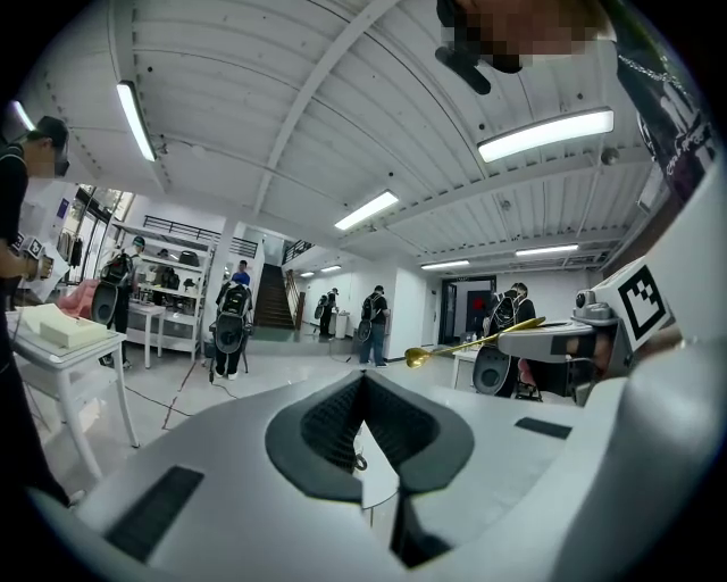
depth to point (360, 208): 2.09 metres
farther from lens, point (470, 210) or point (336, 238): Point (336, 238)
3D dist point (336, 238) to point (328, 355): 2.92 metres
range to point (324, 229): 3.74 metres
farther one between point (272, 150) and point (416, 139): Point (272, 150)
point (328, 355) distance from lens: 4.02 metres
